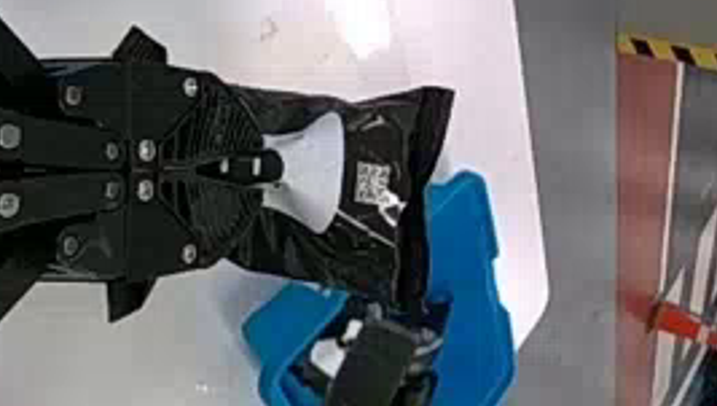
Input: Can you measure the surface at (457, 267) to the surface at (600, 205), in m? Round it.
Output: 2.73
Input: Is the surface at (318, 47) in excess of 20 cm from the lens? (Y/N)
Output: Y
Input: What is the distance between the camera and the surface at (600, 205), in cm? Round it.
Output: 301
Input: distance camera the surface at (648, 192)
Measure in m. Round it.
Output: 3.52
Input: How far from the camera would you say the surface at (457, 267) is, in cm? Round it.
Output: 56
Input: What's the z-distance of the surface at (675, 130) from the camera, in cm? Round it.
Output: 352
